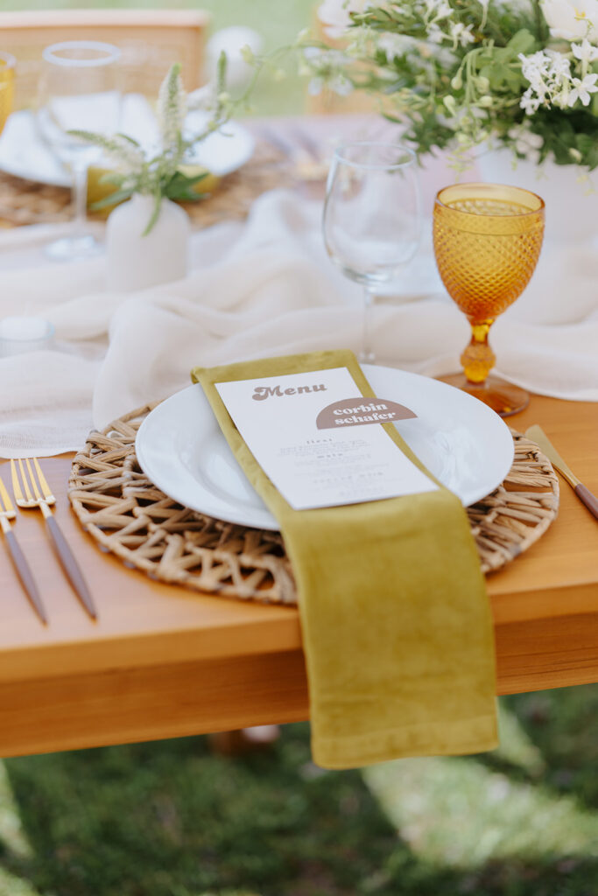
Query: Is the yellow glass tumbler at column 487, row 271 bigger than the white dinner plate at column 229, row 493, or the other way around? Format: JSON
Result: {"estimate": "white dinner plate"}
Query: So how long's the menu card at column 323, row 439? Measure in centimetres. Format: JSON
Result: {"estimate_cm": 17.6}
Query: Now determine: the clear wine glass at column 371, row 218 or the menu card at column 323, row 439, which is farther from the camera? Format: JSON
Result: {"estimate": "clear wine glass"}
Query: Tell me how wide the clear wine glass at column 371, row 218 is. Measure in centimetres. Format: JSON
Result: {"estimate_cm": 8.2}
